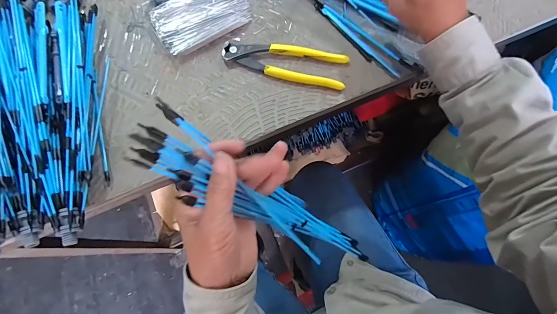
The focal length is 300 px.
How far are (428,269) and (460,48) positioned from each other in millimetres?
887

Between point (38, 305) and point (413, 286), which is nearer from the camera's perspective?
point (413, 286)

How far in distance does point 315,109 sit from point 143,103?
8.85 inches

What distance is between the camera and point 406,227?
0.988 meters

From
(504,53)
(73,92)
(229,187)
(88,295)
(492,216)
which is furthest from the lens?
(88,295)

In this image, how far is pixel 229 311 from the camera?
0.239m

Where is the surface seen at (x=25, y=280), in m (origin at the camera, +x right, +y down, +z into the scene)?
(-0.847, 0.414, 1.001)

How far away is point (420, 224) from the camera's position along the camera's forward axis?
89.8 cm

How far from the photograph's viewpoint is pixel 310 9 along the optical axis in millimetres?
429

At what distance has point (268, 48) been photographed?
40.3cm

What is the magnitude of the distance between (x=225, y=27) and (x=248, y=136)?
6.57 inches

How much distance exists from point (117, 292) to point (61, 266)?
0.689 ft

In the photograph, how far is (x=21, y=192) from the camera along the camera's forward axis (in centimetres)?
32.3

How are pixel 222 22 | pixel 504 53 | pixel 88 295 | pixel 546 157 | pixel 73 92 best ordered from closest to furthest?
pixel 546 157, pixel 73 92, pixel 222 22, pixel 504 53, pixel 88 295

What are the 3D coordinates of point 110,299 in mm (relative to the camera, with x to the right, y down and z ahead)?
(-569, 481, 1011)

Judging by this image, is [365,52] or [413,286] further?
[413,286]

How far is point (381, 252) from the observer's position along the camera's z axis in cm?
51.9

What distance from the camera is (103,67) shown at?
16.04 inches

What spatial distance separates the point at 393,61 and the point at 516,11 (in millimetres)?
201

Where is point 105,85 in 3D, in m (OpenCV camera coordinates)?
(-0.231, -0.095, 0.398)

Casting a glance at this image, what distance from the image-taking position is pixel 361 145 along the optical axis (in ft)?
3.415

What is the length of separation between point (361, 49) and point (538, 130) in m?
0.219

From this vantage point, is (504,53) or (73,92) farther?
(504,53)
